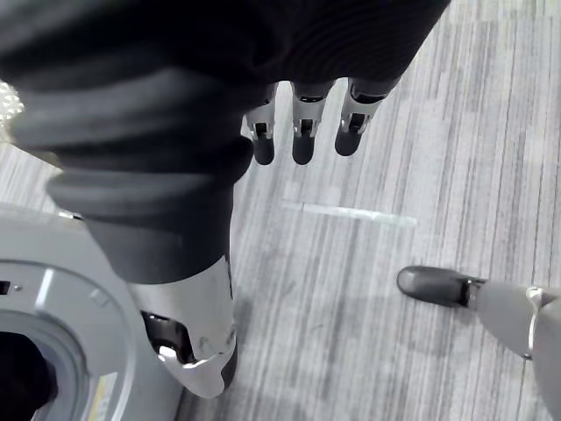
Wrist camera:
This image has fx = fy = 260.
Along the camera's viewing axis, pixel column 270, row 215 is 69.9 centimeters out.
The camera is separated from pixel column 186, row 324 by 7.0 centimeters.
Looking through the camera, pixel column 251, row 205 is about 72.7 centimeters away.
Of pixel column 273, row 273 and pixel column 319, row 79, the more distant from the viewpoint is pixel column 273, row 273.
The distance between the lens and pixel column 492, row 157 is 55.4 centimeters.
Measured from the camera, pixel column 238, row 263 is 69.6 centimeters away.
